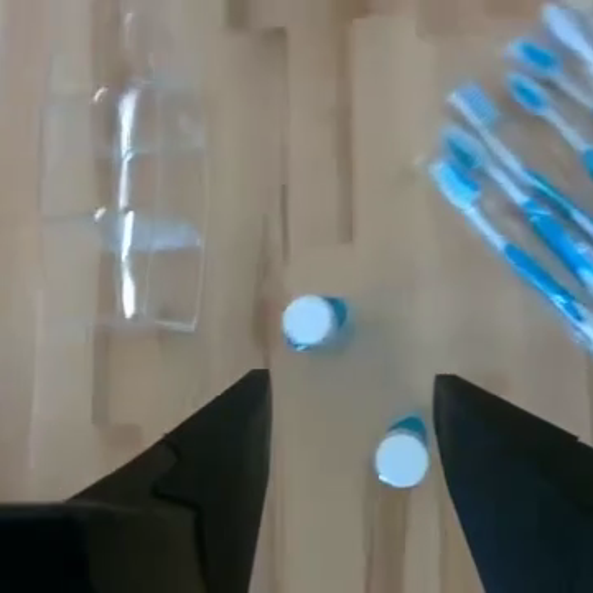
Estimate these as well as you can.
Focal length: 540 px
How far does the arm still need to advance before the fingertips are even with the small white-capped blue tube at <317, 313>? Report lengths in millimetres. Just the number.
129
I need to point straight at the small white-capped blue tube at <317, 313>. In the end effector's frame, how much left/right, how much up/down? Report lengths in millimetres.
left: 5 and down: 33
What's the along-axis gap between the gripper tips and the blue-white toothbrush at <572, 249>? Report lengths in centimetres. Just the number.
20.2
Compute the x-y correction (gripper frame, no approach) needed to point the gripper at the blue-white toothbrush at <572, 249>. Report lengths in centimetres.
right: 14.4 and down: 2.1
